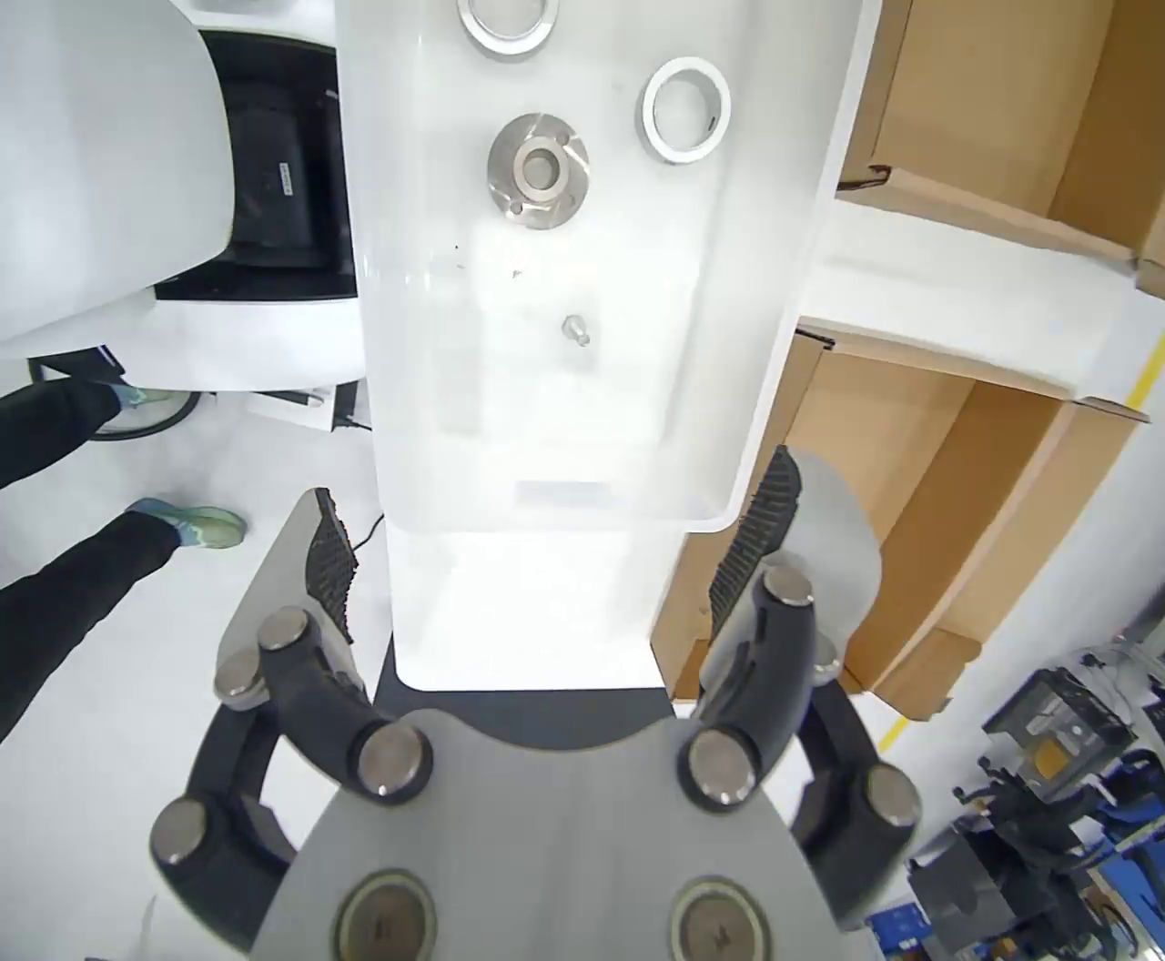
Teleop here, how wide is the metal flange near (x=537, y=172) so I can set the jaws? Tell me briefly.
Measured across, the metal flange near (x=537, y=172) comes to 5.6 cm.
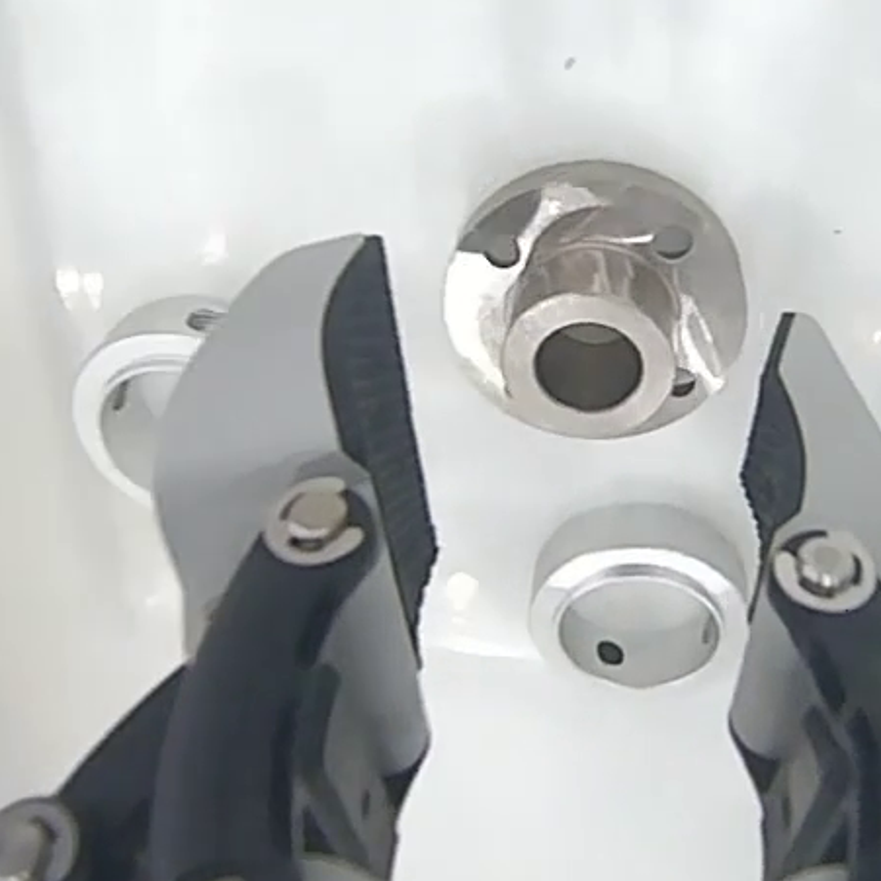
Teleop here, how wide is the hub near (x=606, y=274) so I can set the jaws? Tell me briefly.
Measured across, the hub near (x=606, y=274) comes to 5.4 cm.
